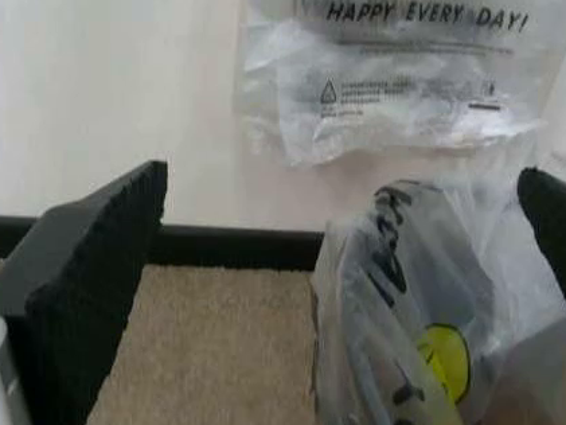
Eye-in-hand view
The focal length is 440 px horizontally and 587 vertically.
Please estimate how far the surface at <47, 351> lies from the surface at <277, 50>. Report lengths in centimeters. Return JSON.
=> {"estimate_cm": 35.4}
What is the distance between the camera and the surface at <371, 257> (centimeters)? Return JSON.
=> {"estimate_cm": 27.3}
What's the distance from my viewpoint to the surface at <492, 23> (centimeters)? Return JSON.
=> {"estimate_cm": 44.1}
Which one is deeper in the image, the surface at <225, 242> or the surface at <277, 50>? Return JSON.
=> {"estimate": "surface at <225, 242>"}
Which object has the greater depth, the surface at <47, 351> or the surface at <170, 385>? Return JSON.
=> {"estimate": "surface at <170, 385>"}
